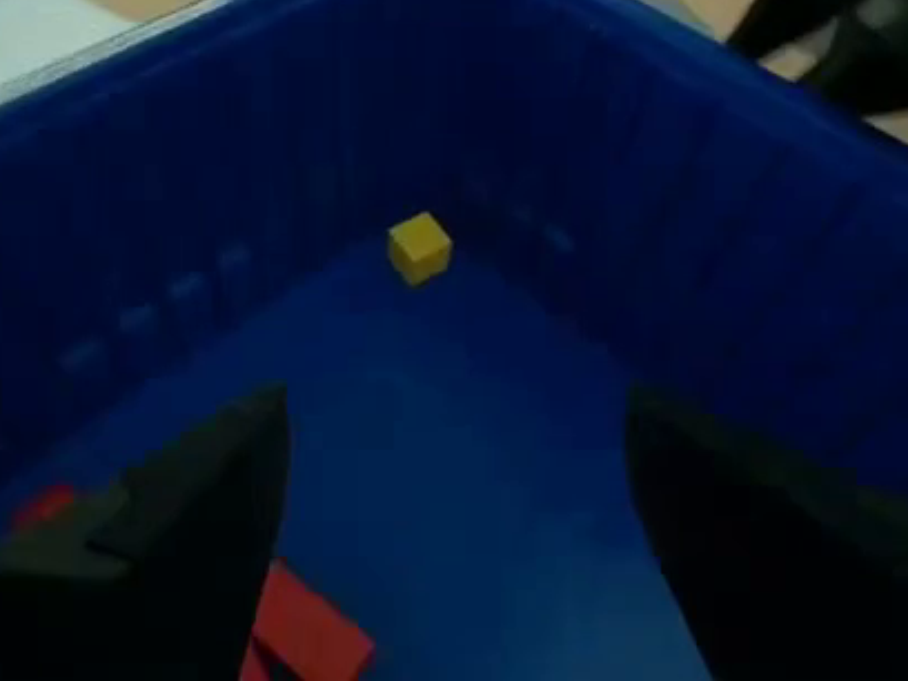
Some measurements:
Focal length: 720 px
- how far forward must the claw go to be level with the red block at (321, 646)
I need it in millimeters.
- Around 146 millimeters forward.
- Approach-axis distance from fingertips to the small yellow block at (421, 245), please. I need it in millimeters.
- Roughly 348 millimeters ahead of the tips.
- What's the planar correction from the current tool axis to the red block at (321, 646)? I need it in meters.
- The sideways and vertical offset from the gripper's axis to the red block at (321, 646) is 0.045 meters left and 0.202 meters down.
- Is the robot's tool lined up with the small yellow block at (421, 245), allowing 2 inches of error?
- no
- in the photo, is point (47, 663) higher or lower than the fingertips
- Point (47, 663) is lower in the photo.
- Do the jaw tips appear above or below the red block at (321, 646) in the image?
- The jaw tips appear above the red block at (321, 646) in the image.
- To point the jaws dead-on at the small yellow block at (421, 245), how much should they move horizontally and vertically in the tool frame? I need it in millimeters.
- Move the gripper 3 millimeters right and 78 millimeters down.
